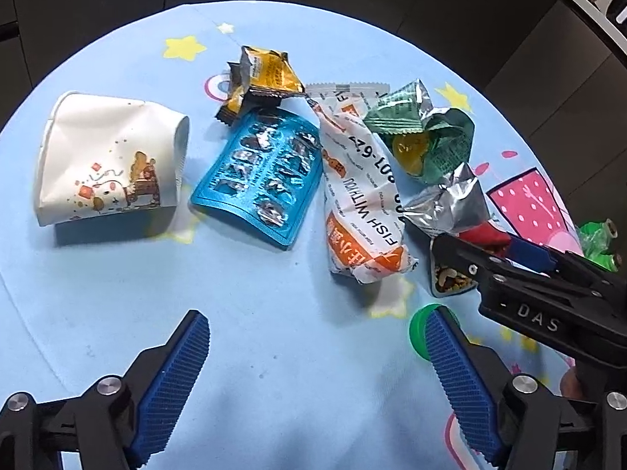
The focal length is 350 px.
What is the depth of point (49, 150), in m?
0.140
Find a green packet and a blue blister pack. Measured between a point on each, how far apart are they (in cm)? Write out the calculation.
Green packet: at (429, 138), depth ~ 21.6 cm
Blue blister pack: at (264, 177), depth ~ 21.0 cm
Difference across the image ~ 10.8 cm
Depth difference = 21.6 - 21.0 = 0.6 cm
Distance = sqrt(difference across the image**2 + depth difference**2) = sqrt(10.8**2 + 0.6**2) = 10.8 cm
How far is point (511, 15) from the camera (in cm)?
99.5
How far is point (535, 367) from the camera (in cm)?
22.6
